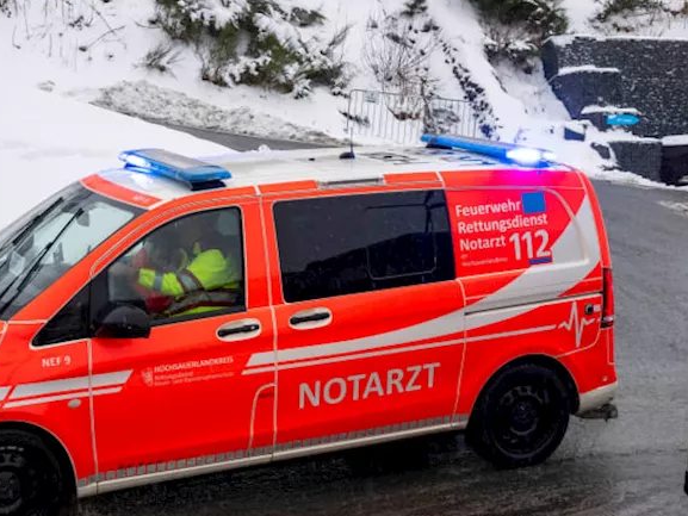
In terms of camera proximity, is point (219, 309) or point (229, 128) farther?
point (229, 128)

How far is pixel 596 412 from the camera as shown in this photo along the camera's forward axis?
7.48 metres

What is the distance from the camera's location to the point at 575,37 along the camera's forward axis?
28.0 m

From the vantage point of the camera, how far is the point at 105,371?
19.3ft

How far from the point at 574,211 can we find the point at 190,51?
16.4 m

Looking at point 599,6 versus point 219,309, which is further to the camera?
point 599,6

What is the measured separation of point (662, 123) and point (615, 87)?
191cm

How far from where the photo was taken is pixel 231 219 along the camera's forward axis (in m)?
6.34

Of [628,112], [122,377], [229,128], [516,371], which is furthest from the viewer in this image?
[628,112]

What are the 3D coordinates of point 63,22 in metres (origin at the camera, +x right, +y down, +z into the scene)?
(-5.39, -4.55, 22.25)

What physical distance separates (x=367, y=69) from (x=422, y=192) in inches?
730

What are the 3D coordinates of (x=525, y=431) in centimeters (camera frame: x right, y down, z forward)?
(109, 105, 725)

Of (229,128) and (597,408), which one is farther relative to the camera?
(229,128)

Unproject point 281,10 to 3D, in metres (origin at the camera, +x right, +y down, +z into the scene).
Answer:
(-1.29, -5.16, 24.28)

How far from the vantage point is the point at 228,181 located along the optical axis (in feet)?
21.2

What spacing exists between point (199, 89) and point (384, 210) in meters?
15.9

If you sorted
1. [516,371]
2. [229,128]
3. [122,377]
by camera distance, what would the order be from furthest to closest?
[229,128]
[516,371]
[122,377]

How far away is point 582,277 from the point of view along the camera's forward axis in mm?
7284

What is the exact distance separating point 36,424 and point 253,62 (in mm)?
17576

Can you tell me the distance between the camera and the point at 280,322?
631 cm

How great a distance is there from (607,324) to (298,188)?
222cm

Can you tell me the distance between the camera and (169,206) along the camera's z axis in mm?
6226

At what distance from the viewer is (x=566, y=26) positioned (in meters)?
29.0
